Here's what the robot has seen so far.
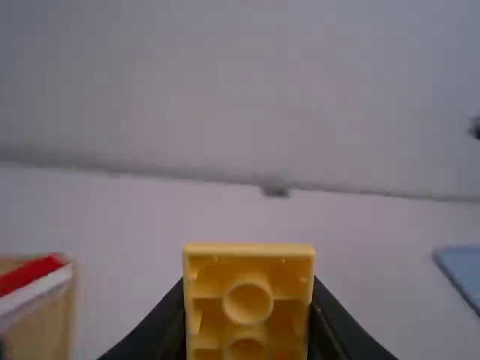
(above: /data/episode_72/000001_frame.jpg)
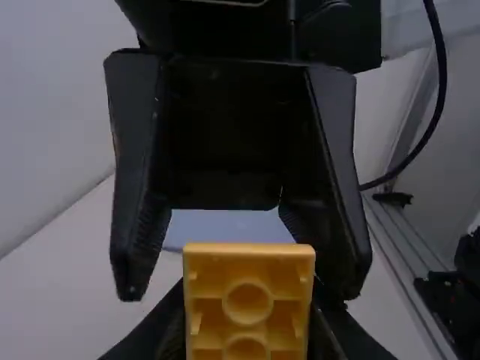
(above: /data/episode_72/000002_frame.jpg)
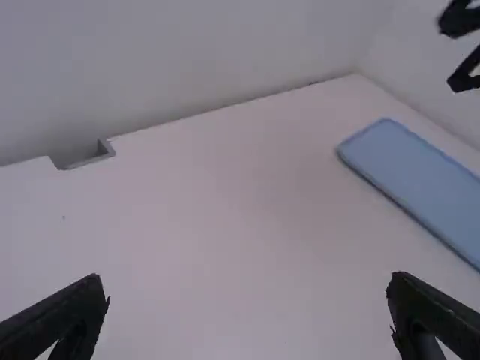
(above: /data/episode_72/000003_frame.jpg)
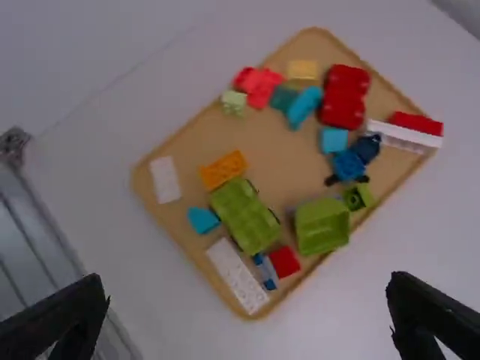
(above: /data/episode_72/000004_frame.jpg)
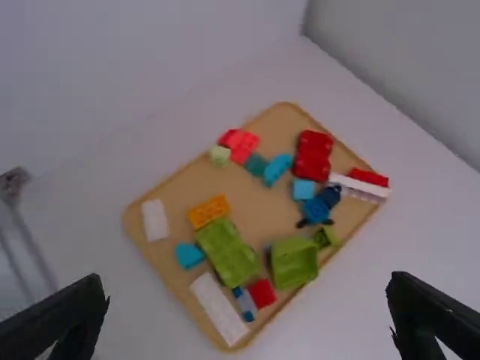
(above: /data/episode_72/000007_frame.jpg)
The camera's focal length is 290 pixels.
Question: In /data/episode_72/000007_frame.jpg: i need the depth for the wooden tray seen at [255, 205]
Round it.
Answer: 48 cm.

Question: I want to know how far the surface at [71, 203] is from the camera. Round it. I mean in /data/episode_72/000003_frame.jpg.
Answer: 30 cm.

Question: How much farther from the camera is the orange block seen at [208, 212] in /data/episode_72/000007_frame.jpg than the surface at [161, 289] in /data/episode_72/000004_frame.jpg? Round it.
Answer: 6 cm.

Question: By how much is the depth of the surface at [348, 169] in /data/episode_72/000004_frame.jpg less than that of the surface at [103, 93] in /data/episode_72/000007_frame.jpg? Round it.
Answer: 7 cm.

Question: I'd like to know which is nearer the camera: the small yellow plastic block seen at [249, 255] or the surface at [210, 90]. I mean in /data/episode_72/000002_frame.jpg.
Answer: The small yellow plastic block seen at [249, 255].

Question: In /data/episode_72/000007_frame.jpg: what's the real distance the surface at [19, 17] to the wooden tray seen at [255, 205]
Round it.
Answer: 38 cm.

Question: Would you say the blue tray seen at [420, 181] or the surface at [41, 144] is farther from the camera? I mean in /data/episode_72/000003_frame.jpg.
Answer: The blue tray seen at [420, 181].

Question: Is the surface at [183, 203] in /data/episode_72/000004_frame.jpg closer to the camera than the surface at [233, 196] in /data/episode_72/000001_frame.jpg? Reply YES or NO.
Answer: YES.

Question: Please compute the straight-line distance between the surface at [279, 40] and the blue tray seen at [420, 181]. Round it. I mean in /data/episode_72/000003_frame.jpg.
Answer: 37 cm.

